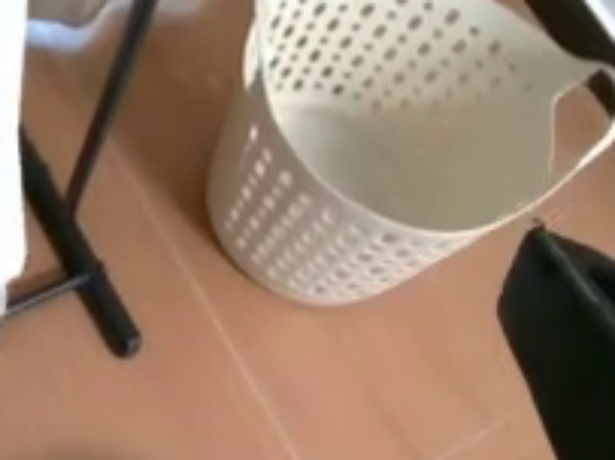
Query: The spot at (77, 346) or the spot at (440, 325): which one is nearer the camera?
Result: The spot at (77, 346)
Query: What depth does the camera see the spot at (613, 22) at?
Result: 5.8 feet
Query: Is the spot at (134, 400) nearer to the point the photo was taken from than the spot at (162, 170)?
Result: Yes
